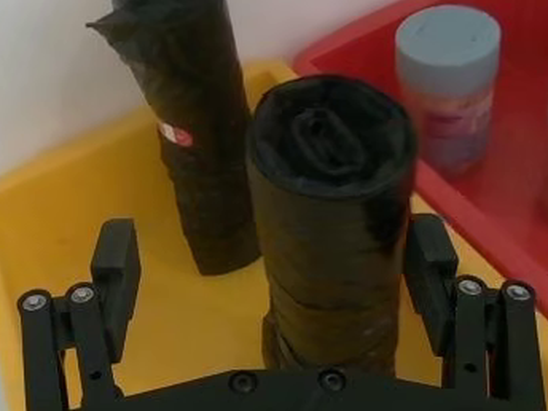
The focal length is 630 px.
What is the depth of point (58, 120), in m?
0.314
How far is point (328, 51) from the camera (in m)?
0.347
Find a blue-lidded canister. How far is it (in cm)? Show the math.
Position in the image: (446, 43)
Endpoints: (402, 90), (493, 90)
Apparent size = 493 - 402 = 91 px
Physical size ~ 4.4 cm
Distance from the camera = focal length * physical size / apparent size = 630 * 4.4 / 91 = 30.5 cm
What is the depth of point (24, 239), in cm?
33.4
